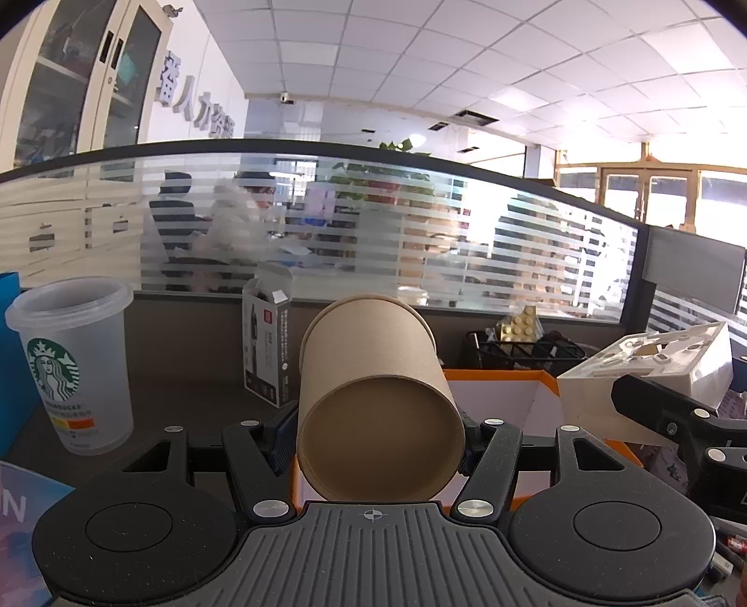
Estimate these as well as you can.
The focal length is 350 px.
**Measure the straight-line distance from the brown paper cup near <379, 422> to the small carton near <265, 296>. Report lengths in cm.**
roughly 34.3 centimetres

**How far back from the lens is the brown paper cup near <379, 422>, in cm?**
Looks like 9.7 centimetres.

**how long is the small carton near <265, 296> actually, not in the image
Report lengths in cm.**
My estimate is 18.4 centimetres.

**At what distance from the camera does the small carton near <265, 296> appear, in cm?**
Roughly 40.8 centimetres.

